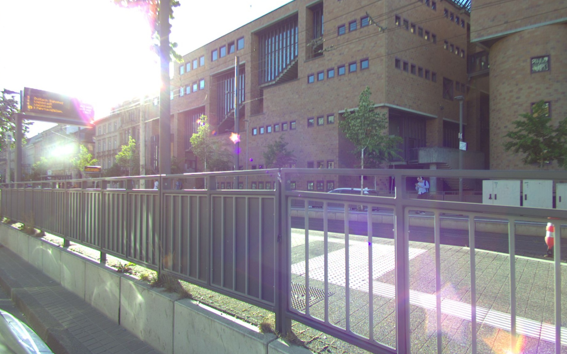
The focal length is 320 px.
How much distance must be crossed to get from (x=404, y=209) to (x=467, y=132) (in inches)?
1177

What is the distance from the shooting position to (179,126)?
1981 inches

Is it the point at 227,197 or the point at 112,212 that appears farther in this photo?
the point at 227,197

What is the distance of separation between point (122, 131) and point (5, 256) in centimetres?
6092

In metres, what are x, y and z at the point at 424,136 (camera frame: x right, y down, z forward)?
(14.73, -4.13, 33.34)

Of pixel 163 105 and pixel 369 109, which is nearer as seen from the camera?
pixel 163 105

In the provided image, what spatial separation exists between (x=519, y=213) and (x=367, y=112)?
22.5 ft

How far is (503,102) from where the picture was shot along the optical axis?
988 inches

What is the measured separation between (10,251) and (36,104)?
3760 mm

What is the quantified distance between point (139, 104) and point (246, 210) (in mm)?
11193

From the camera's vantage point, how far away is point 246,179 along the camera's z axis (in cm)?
3502

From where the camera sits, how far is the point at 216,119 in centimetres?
4532

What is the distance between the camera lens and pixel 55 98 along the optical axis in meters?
8.48

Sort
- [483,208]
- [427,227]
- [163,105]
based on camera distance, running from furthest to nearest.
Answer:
[483,208]
[427,227]
[163,105]

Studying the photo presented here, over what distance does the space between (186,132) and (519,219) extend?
47193mm

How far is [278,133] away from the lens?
35799 millimetres

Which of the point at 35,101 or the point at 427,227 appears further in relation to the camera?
the point at 427,227

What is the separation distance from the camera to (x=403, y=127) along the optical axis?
102ft

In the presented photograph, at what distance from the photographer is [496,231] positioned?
9.43m

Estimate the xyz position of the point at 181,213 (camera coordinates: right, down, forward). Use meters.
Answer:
(-5.54, 1.93, 17.24)

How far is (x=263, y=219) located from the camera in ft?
45.3

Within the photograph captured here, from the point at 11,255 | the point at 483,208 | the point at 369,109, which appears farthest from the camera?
the point at 369,109

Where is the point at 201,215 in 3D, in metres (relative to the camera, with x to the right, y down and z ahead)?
(-4.15, 1.89, 16.05)
